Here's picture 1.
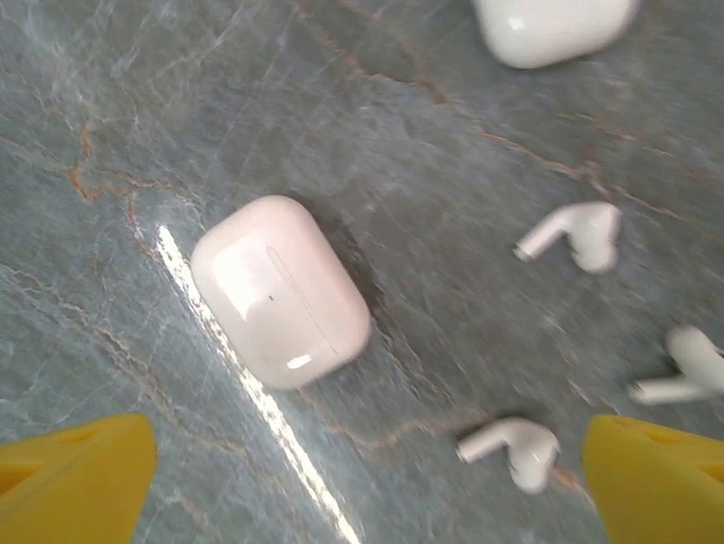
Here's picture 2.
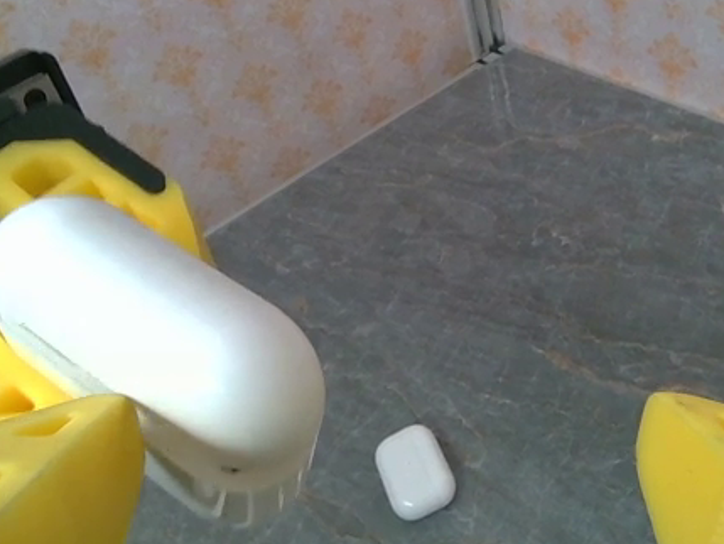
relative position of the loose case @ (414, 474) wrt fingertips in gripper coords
Right: 16 mm; down: 294 mm; forward: 235 mm
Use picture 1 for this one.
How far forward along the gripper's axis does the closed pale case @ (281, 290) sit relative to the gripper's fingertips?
About 55 mm
